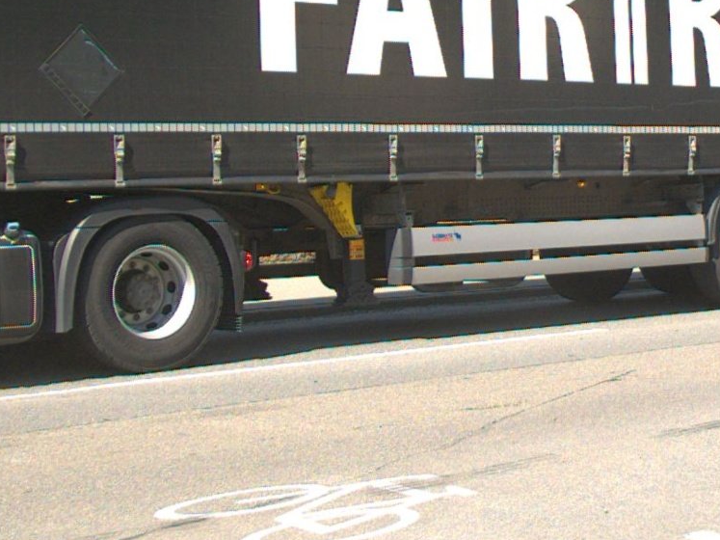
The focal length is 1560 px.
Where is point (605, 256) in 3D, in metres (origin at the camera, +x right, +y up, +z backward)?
(2.45, 0.13, -15.42)

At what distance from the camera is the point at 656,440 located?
7624 millimetres

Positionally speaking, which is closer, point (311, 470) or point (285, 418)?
point (311, 470)

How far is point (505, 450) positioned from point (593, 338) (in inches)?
154

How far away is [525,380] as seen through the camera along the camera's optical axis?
9471 mm

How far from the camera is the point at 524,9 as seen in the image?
12118 mm

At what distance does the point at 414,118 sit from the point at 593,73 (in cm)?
175

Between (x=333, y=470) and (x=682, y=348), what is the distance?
13.4ft

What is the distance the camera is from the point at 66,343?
1197 centimetres

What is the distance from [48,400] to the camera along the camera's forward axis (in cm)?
926

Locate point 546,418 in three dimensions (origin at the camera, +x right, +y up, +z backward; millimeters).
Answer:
(1003, -756, -8368)

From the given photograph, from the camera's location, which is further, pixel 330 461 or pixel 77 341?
pixel 77 341

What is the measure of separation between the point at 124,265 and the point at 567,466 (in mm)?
4237

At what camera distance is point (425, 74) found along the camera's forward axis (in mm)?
11575

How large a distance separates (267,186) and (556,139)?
2.53m

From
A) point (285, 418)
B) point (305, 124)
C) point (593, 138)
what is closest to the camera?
point (285, 418)

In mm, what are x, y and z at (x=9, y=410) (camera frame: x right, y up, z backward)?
(-1946, -737, -9113)

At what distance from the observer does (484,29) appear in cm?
1188

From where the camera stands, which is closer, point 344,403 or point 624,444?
point 624,444

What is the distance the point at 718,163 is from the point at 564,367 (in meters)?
3.90

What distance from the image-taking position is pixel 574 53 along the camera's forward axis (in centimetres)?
1242

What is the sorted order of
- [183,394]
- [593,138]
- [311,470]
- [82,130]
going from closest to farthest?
[311,470] → [183,394] → [82,130] → [593,138]

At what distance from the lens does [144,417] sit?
8558 mm
